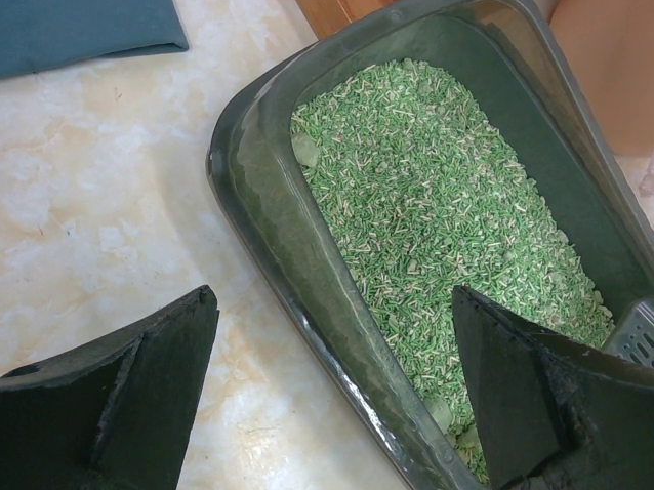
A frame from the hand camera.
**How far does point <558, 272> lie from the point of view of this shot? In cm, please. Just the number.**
33.3

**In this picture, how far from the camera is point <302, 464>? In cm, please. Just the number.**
27.6

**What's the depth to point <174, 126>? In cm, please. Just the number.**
29.1

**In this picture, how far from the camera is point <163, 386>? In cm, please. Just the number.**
10.4

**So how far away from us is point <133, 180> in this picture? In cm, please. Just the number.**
27.6

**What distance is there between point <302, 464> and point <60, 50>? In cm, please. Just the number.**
32.4

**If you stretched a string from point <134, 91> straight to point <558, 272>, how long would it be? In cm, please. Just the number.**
36.2

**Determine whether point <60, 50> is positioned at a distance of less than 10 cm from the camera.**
No.

